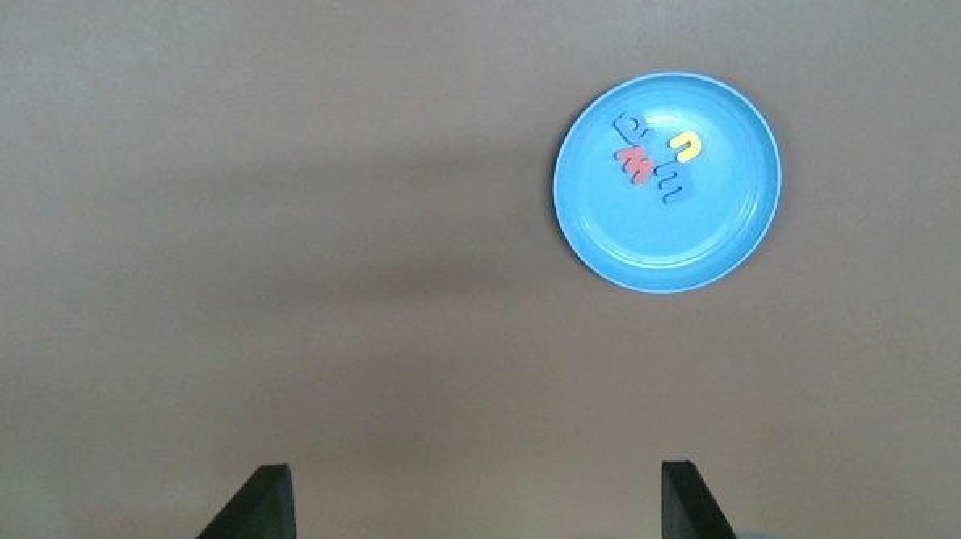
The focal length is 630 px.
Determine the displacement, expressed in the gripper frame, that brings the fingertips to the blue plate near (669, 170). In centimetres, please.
Roughly 14.8 centimetres right, 8.0 centimetres up and 40.5 centimetres forward.
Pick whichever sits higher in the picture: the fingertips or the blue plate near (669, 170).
The blue plate near (669, 170) is higher in the picture.
